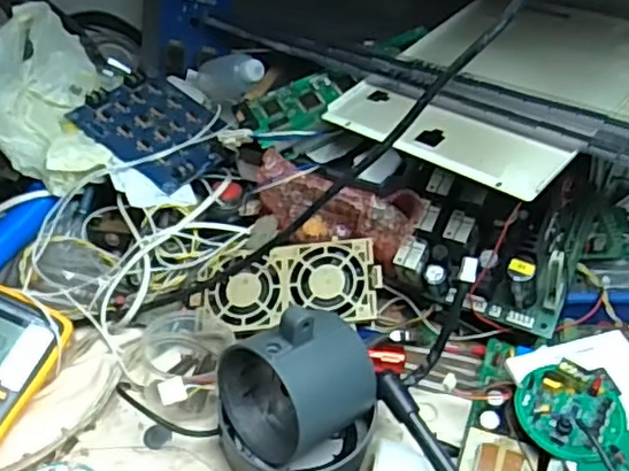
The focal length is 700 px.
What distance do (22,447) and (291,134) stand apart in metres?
0.30

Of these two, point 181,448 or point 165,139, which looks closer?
point 181,448

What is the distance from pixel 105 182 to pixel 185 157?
7.0 centimetres

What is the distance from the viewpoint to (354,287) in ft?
1.73

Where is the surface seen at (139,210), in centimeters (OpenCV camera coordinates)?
(-14.1, -2.0, 56.7)

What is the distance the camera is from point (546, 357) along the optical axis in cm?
48.4

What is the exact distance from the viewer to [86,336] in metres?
0.54

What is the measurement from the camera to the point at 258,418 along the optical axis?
47.3 centimetres

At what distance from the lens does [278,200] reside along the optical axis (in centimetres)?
55.1

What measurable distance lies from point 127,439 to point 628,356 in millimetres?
359

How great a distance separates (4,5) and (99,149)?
0.20 meters

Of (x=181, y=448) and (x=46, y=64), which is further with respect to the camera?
(x=46, y=64)

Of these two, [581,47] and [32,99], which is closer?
[581,47]

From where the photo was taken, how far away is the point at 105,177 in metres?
0.59

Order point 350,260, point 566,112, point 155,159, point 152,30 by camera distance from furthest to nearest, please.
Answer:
point 152,30 > point 155,159 > point 350,260 > point 566,112

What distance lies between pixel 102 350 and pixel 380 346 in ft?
0.69

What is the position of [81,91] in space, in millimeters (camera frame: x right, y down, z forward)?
(-208, -129, 631)

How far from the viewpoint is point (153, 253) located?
0.55 m

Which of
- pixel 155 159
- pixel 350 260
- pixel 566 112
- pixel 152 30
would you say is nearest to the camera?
pixel 566 112

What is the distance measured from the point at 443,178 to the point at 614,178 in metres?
0.19

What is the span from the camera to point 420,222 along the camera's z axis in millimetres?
534

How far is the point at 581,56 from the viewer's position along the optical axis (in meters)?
0.54

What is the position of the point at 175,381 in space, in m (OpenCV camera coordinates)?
(-0.092, 0.097, 0.466)
